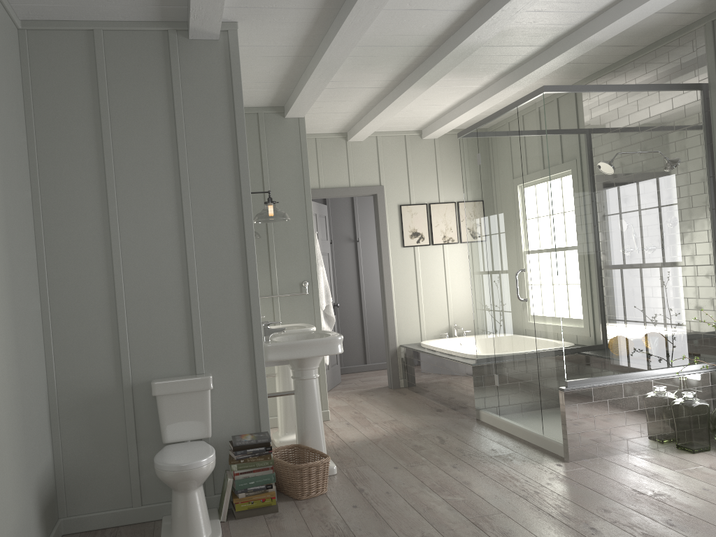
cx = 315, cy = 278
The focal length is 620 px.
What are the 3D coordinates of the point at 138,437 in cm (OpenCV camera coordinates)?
(-98, 88, 343)

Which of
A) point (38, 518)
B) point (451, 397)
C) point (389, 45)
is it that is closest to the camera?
point (38, 518)

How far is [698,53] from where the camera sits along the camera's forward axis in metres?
4.16

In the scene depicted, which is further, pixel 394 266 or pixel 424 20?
pixel 394 266

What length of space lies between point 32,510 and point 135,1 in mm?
2554

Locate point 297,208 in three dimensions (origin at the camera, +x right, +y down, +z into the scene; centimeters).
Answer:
(-15, -62, 544)

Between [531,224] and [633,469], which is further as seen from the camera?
[531,224]

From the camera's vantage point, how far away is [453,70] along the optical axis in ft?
15.7

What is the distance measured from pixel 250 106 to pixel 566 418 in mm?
3494

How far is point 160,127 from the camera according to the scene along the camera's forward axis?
137 inches

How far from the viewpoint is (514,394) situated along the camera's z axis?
4.53 metres

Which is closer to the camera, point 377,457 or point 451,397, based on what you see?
point 377,457

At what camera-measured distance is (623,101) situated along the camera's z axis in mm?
4011

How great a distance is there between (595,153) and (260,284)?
2.80 m

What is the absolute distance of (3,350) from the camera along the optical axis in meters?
2.58

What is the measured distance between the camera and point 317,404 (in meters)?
4.01

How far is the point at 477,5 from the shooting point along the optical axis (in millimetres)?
3610

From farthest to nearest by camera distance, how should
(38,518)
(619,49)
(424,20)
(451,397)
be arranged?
(451,397), (619,49), (424,20), (38,518)

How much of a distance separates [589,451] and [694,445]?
627 millimetres

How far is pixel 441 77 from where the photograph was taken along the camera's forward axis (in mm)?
4605

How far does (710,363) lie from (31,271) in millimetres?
4230

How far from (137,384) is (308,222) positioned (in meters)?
2.47

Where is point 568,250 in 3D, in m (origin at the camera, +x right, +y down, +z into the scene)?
(1.61, -0.17, 3.91)
